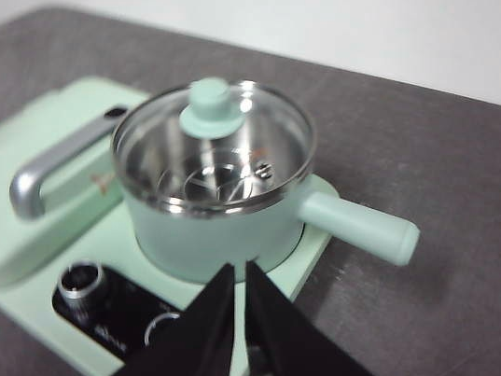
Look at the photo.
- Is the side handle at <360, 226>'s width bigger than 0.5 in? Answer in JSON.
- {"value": true}
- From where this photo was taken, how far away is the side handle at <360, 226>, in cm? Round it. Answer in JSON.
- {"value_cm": 29}
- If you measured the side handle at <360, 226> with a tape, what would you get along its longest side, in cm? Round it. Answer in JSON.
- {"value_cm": 8}
